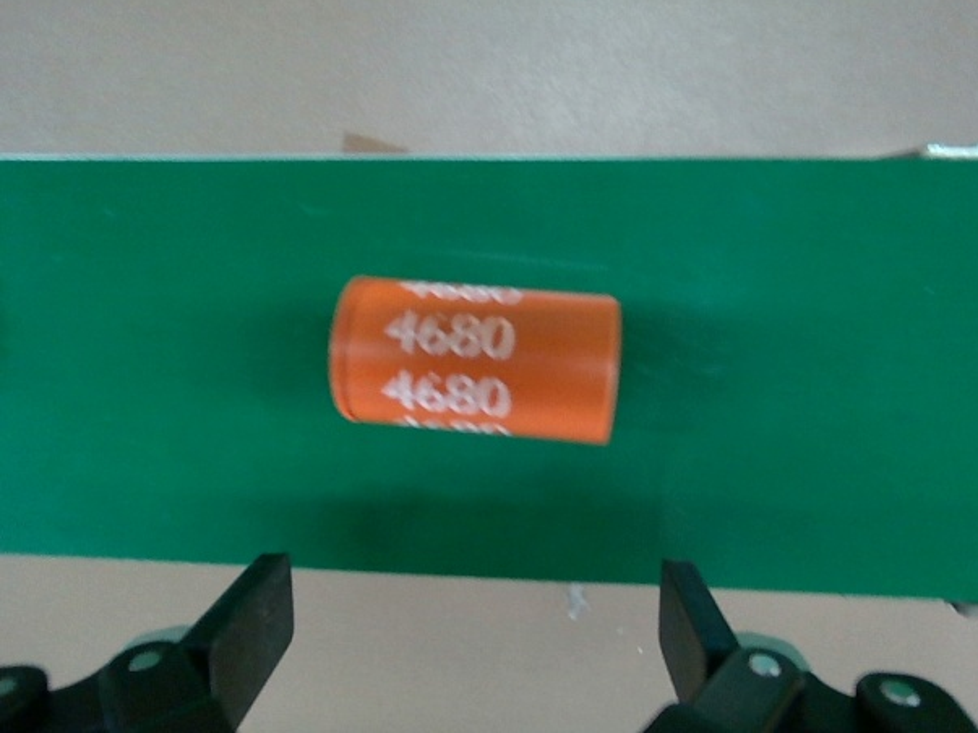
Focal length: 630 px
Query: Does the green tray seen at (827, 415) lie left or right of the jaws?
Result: right
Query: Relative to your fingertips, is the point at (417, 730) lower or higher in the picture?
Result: lower
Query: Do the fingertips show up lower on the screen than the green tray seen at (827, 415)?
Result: yes
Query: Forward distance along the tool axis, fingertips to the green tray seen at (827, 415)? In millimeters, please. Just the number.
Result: 48
